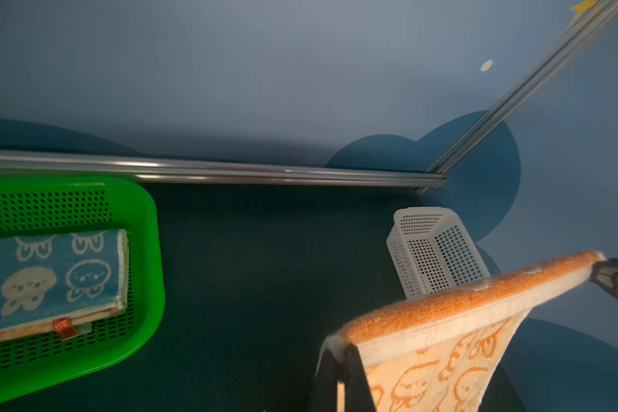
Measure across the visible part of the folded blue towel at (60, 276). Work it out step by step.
True size ≈ 11.6 cm
Edges: (57, 234), (63, 317)
Size in pixels = √((63 − 57)² + (317 − 234)²) = 83 px
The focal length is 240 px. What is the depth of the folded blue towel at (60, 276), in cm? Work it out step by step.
Distance from the camera = focal length × true size / size in pixels = 240 × 11.6 / 83 = 33.5 cm
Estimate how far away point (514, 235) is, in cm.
66.2
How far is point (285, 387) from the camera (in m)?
0.430
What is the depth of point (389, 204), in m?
0.760
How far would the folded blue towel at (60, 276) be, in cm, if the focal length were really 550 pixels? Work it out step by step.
Distance from the camera = focal length × true size / size in pixels = 550 × 11.6 / 83 = 76.9 cm
